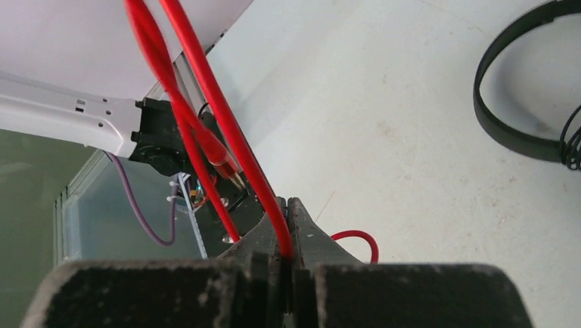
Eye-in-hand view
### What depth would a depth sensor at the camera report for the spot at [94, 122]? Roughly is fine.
38 cm

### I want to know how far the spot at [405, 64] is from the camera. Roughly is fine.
39 cm

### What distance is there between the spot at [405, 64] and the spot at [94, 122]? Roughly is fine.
37 cm

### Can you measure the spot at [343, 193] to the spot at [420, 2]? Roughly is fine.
26 cm

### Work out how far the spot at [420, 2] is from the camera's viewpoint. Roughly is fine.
40 cm

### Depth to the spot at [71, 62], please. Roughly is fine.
63 cm

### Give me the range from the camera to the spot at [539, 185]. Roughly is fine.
28 cm

